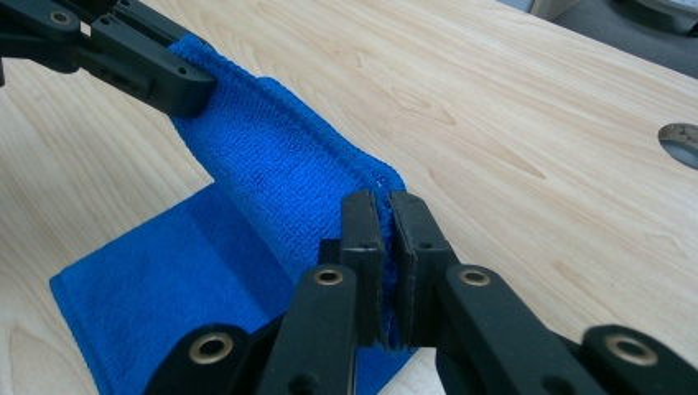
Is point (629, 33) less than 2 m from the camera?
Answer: Yes
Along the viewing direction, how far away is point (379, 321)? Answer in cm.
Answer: About 7.7 cm from the camera.
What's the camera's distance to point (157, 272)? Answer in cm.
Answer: About 18.9 cm from the camera.
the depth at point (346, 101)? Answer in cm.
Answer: Maybe 28.2 cm.
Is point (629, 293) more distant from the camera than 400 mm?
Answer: No
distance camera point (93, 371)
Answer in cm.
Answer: Close to 16.1 cm.
